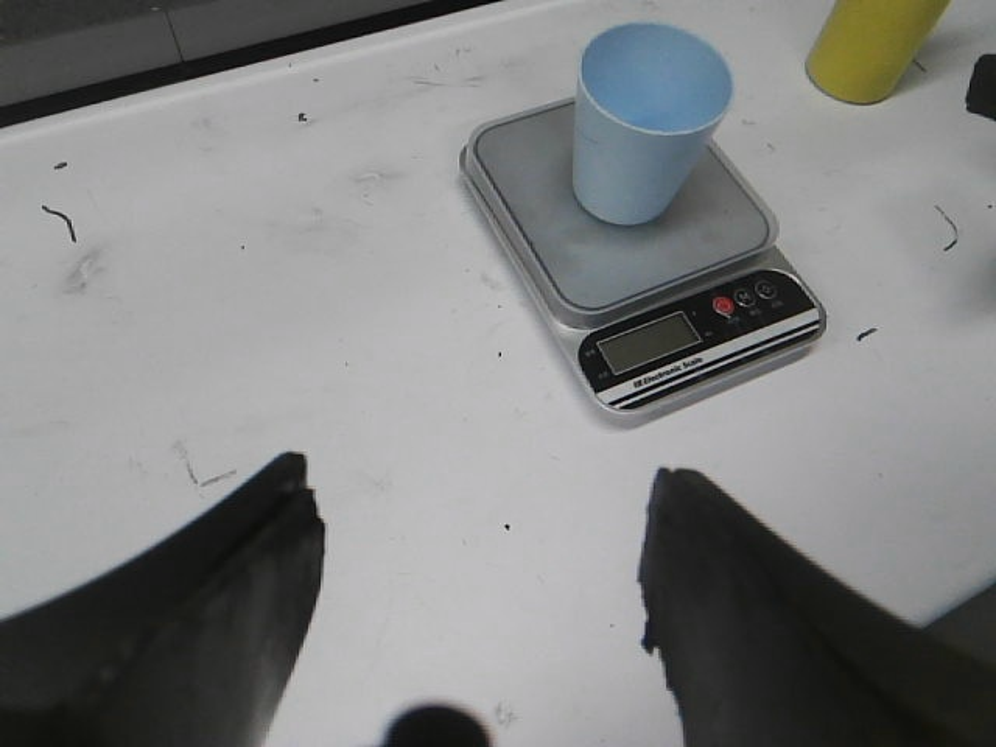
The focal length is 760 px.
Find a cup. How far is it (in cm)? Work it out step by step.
Pixel: (655, 89)
Opposite edges: (577, 88), (700, 156)
Size in the image = √((700 - 577)² + (156 - 88)²) = 141 px
Real size ≈ 6.9 cm
Depth = focal length × real size / size in the image = 760 × 6.9 / 141 = 37.2 cm
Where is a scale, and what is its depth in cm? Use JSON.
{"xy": [669, 310], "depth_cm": 41.6}
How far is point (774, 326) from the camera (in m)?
0.418
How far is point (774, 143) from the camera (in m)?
0.519
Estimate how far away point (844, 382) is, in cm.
42.7
